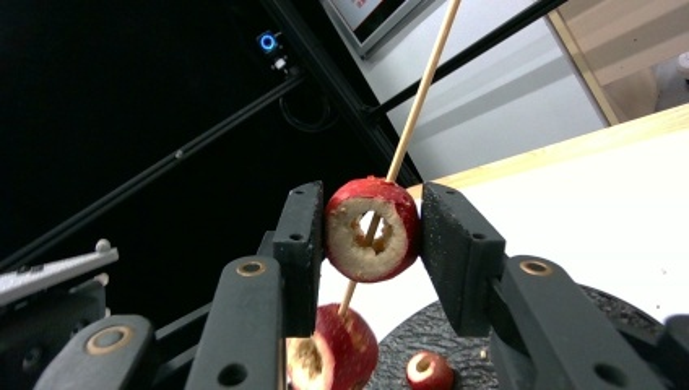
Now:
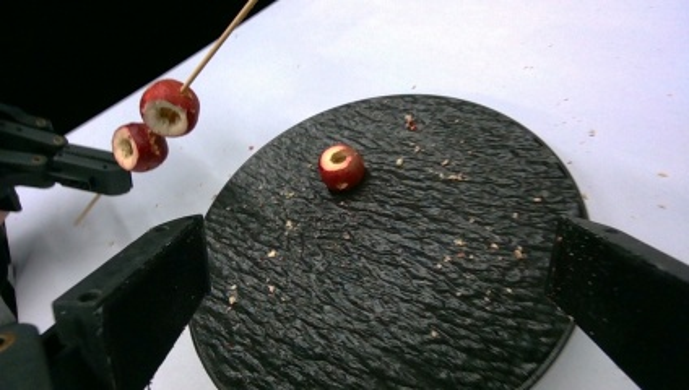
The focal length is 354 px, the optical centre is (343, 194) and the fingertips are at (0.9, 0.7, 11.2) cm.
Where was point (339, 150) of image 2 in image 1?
[422, 357]
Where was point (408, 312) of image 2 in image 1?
out of view
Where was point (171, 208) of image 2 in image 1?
out of view
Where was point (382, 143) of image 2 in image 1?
[461, 342]
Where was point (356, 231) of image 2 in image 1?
out of view
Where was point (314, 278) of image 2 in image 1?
out of view
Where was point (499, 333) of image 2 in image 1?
out of view
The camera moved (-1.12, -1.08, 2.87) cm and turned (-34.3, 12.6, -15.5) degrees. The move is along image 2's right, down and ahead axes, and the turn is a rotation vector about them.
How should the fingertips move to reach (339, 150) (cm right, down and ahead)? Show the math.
Match in image 1: (422, 357)
Lens distortion: small
Without the rotation = (422, 357) rotated by (34.3, -12.6, 15.5) degrees = (324, 138)
Parallax in x = 324 − 339 = -15 px
Pixels from centre = 324 − 343 = -19 px
Depth = (focal length × move right − pixels from centre × move ahead) ÷ parallax = (354 × (-1.12) − (-19) × 2.87) ÷ (-15) = (-396.48 − (-54.53)) ÷ (-15) = -341.95 ÷ (-15) = 22.8 cm
Right of the camera = (x − centre x) × depth ÷ focal length = (339 − 343) × 22.8 ÷ 354 = -0.3 cm
Down from the camera = (y − centre y) × depth ÷ focal length = (150 − 194) × 22.8 ÷ 354 = -2.8 cm
From the fingertips = (right, down, depth) − fingertips = (-0.3, -2.8, 22.8) − (0.9, 0.7, 11.2) = (-1.2, -3.5, 11.6) cm
Would closing now pinch that exact spot? no
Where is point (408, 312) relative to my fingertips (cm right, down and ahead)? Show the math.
Match in image 1: out of view, so can't triangulate
Depth ≈ 16.2 cm
Right of the camera = (x − centre x) × depth ÷ focal length = (408 − 343) × 16.2 ÷ 354 = 3.0 cm
Down from the camera = (y − centre y) × depth ÷ focal length = (312 − 194) × 16.2 ÷ 354 = 5.4 cm
From the fingertips = (right, down, depth) − fingertips = (3.0, 5.4, 16.2) − (0.9, 0.7, 11.2) = (2.1, 4.7, 5.0) cm
Would closing now pinch that exact spot? no
